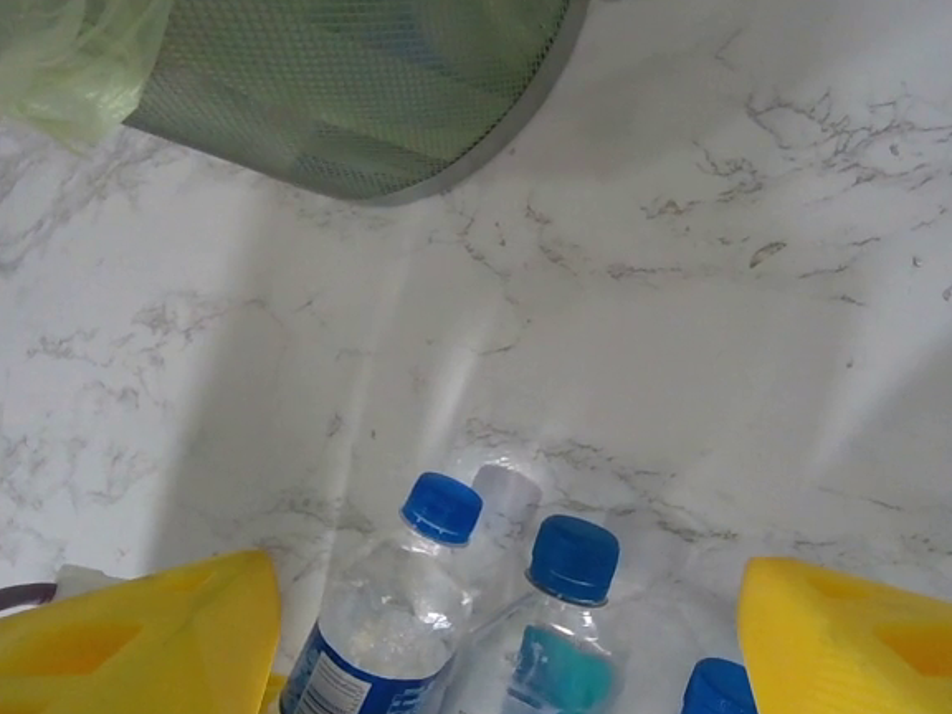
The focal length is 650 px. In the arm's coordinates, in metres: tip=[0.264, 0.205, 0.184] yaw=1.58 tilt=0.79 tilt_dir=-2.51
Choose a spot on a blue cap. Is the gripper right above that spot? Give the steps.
Blue cap: at (574, 554)
Spot straight below the gripper: (745, 511)
Error right in the picture ≈ -0.051 m
Error up in the picture ≈ -0.015 m
Picture right, in the arm's axes = (cos(yaw), sin(yaw)) = (cos(1.58), sin(1.58)) = (-0.009, 1.000)
Picture up, in the arm's axes = (-sin(yaw), cos(yaw)) = (-1.000, -0.009)
Move = error right * picture right + error up * picture up = -0.051 * (-0.009, 1.000) + (-0.015) * (-1.000, -0.009) = (0.015, -0.051) m
Target = tip + move = (0.264, 0.205) + (0.015, -0.051) = (0.279, 0.154) m
Length of the move = sqrt(0.015^2 + (-0.051)^2) = 0.053 m
Lined up (within 0.02 m)? 0.053 >= 0.02, so no
